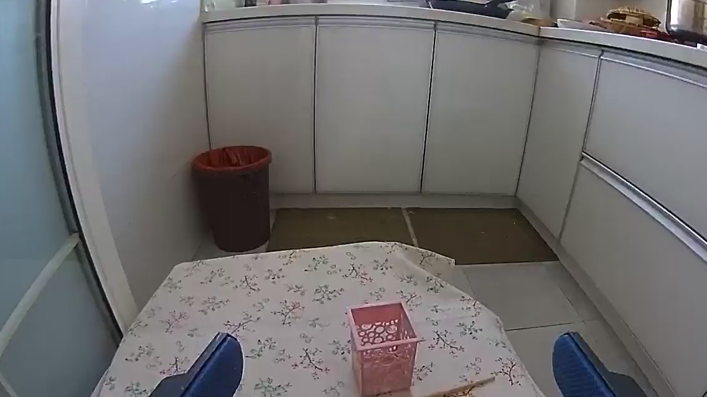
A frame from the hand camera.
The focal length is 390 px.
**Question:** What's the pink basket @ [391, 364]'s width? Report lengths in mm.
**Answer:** 76

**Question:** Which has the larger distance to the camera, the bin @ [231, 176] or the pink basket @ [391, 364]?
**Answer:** bin

